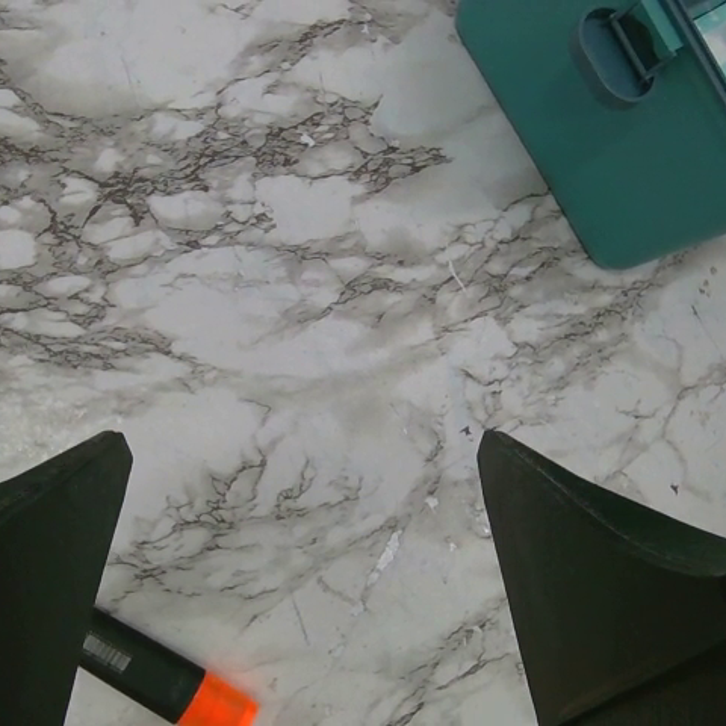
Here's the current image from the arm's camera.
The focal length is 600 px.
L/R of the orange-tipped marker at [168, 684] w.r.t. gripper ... left
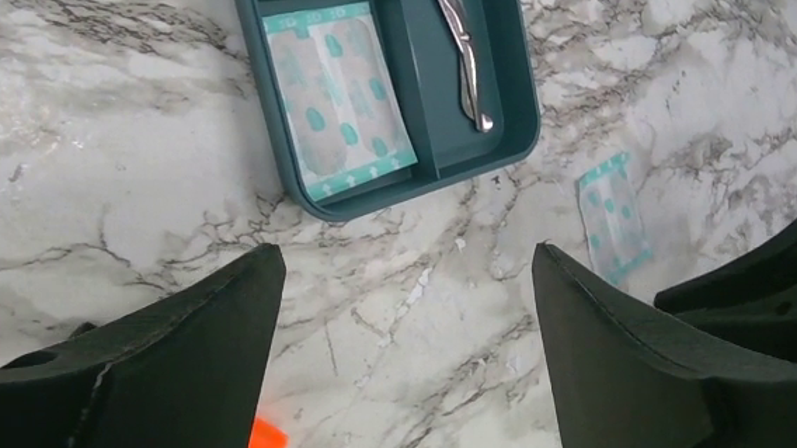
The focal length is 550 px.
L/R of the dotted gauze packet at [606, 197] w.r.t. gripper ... right
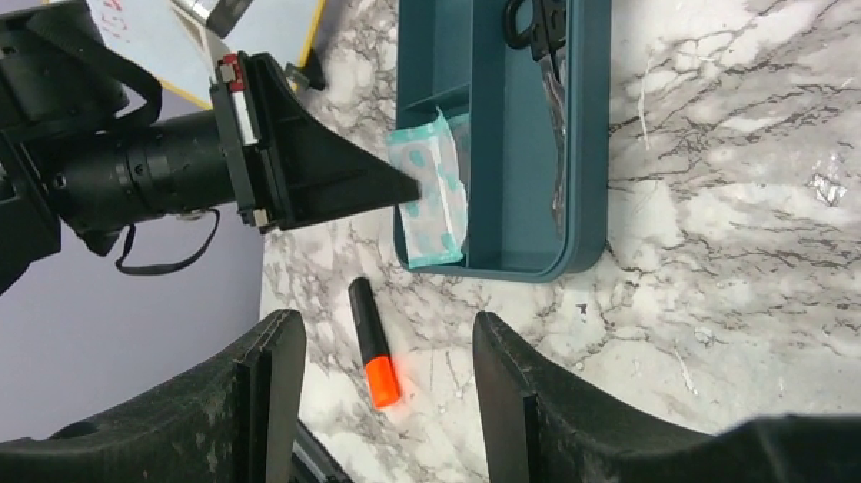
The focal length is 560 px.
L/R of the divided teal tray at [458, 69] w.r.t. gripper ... right
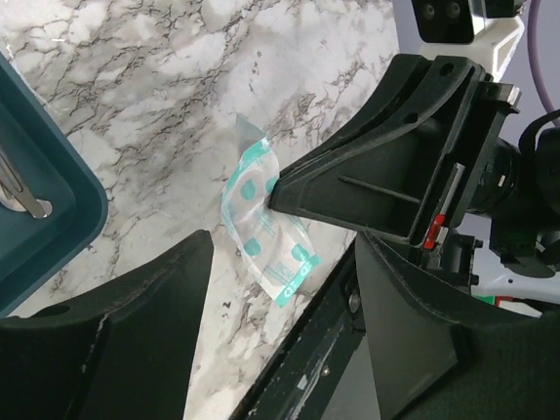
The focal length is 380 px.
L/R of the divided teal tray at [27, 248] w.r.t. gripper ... left
